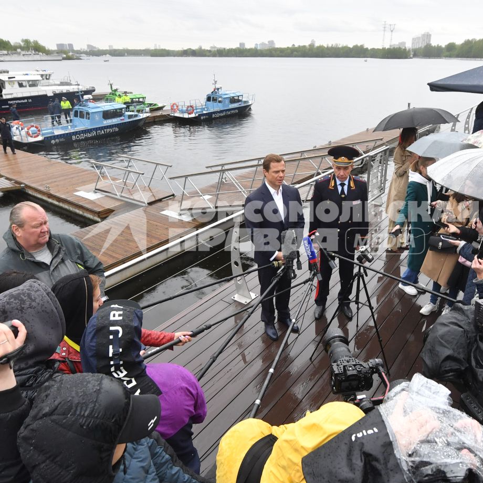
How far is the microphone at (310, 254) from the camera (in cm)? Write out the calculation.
Opposite edges: (305, 235), (317, 270)
Physical size across the view ≈ 33.6 cm
Size in the image = √((317 − 305)² + (270 − 235)²) = 37 px
Focal length ≈ 390 px
Depth = focal length × physical size ÷ size in the image = 390 × 33.6 ÷ 37 = 354.2 cm
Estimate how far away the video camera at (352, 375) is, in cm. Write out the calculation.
Opposite edges: (323, 338), (387, 385)
Physical size across the view ≈ 35.5 cm
Size in the image = √((387 − 323)² + (385 − 338)²) = 79 px
Depth = focal length × physical size ÷ size in the image = 390 × 35.5 ÷ 79 = 175.3 cm
